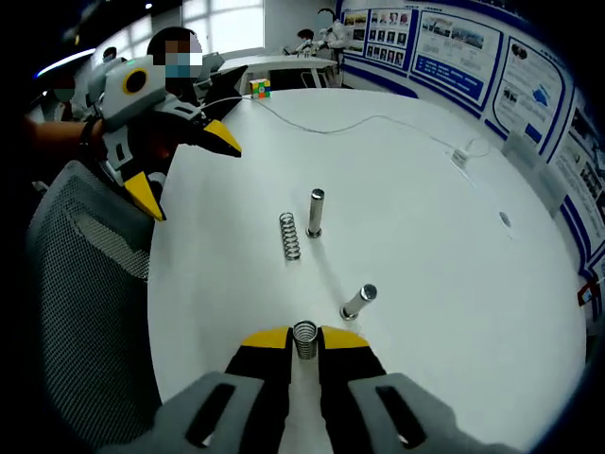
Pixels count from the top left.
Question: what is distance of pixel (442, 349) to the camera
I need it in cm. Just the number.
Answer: 14.0

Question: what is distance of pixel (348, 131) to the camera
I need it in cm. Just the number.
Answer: 36.5

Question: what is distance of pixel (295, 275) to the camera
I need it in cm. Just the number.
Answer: 18.7

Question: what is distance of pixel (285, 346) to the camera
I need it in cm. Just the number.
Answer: 8.0

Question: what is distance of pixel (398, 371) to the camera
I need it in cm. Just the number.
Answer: 13.3

